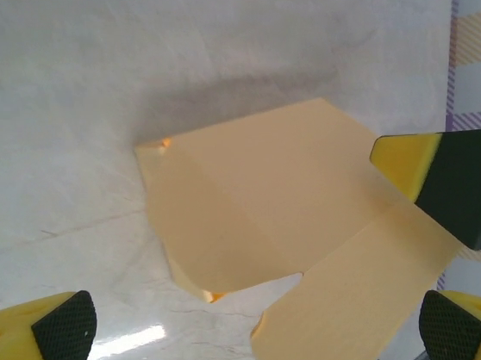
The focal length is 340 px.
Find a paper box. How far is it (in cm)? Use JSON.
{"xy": [258, 207], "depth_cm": 16.6}
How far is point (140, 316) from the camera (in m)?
0.221
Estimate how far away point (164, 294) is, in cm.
23.2
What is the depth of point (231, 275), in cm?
14.9
